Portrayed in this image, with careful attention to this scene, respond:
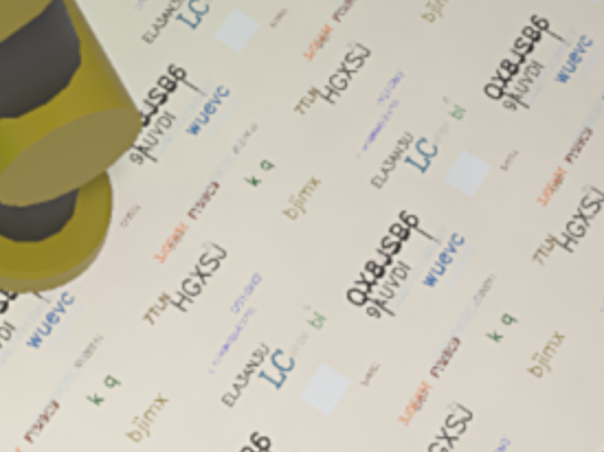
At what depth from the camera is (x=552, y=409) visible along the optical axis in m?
0.805

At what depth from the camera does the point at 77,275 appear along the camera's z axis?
752mm

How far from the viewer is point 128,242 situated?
0.779 meters

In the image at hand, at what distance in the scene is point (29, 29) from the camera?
49.5cm

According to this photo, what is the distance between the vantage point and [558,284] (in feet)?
2.763

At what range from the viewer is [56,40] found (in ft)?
1.730
